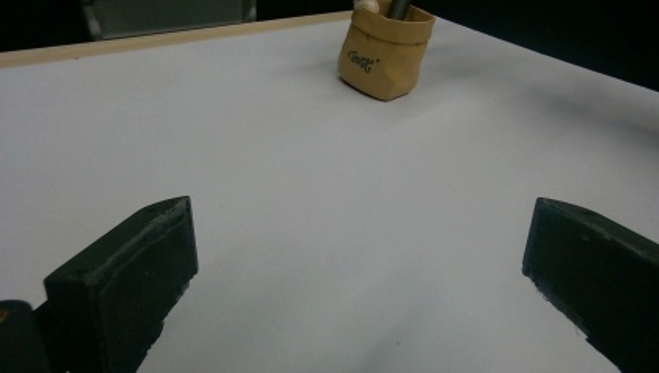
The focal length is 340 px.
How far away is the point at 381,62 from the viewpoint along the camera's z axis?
1.041 feet

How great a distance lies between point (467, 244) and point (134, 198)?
8.16 inches

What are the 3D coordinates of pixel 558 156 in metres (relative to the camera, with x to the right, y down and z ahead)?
(0.215, -0.029, 0.314)

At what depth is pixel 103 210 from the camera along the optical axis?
0.19 metres

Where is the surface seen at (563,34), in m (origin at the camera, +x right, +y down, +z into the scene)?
(0.391, -0.254, 0.560)

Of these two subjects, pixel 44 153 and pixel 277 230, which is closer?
pixel 277 230

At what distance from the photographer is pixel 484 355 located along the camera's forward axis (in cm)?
16.2

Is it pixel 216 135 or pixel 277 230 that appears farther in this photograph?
pixel 216 135

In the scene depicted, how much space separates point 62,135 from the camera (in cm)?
23.6

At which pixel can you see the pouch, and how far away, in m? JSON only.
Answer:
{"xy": [387, 52], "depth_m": 0.309}

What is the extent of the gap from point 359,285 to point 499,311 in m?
0.08

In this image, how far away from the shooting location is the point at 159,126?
0.26 metres

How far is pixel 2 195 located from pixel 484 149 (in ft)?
1.13

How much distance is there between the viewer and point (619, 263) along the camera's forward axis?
6.5 cm

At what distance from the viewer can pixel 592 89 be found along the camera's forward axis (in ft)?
1.51

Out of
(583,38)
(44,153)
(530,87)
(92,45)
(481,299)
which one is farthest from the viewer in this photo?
(583,38)

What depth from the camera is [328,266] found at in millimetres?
186

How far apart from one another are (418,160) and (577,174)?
14.7 centimetres
